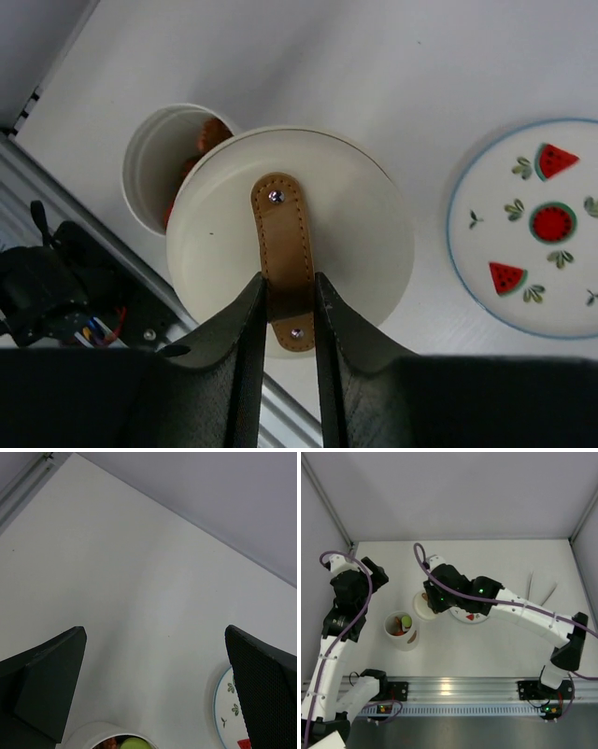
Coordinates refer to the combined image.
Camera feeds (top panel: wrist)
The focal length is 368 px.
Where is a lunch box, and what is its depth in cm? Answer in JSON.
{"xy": [154, 162], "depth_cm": 30.9}
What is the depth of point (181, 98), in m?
0.437
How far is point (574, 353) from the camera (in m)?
0.351
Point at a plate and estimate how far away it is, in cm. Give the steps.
Position in the image: (533, 227)
Opposite edges: (521, 128), (521, 330)
Span in pixels = 330 - 128 = 202 px
Real span ≈ 19.4 cm
Distance from the camera = focal length × real span / span in pixels = 368 × 19.4 / 202 = 35.3 cm
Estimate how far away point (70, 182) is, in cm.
47.3
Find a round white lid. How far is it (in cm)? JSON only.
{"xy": [355, 224], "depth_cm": 15.1}
